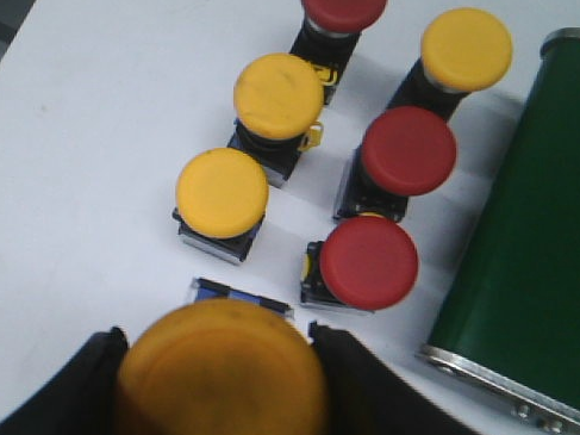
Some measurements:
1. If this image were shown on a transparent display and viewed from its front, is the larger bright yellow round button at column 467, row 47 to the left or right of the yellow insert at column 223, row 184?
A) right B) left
A)
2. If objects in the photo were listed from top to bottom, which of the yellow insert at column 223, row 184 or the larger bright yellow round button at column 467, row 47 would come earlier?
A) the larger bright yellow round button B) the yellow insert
A)
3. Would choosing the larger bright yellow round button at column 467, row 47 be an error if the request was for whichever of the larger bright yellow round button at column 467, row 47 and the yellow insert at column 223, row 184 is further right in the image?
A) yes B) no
B)
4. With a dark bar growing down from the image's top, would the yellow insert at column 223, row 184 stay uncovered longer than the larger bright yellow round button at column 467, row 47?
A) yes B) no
A)
